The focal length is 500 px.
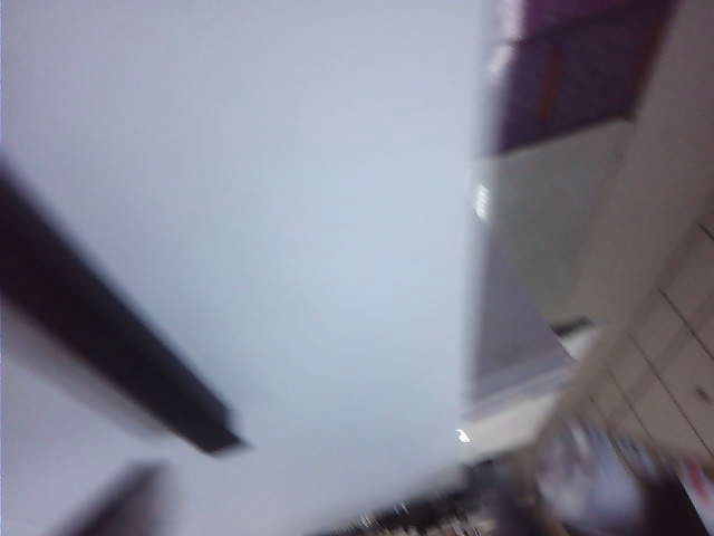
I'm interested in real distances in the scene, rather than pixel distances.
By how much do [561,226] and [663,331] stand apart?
47.69 inches

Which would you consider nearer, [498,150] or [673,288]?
[498,150]

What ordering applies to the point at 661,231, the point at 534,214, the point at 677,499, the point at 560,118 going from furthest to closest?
the point at 661,231, the point at 534,214, the point at 560,118, the point at 677,499

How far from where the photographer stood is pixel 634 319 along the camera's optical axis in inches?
116.40

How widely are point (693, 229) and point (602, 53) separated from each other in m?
1.332

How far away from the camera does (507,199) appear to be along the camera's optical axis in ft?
5.944

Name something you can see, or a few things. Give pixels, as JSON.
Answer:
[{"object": "drawer handle", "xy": [99, 346]}]

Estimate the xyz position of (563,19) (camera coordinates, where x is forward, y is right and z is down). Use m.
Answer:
(1.306, 0.506, -0.640)

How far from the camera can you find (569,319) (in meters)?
2.780

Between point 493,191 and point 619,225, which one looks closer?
point 493,191

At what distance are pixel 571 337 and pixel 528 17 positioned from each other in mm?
1370

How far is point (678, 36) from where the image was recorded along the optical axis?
145.5 cm

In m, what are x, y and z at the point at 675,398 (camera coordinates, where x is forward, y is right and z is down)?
(2.869, 1.741, 0.726)

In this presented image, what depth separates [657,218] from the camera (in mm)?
2213

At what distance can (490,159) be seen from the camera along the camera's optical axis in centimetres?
162.9

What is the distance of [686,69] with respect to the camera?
1.569 meters

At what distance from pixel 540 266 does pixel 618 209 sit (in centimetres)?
38.4

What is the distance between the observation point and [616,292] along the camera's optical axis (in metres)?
2.669
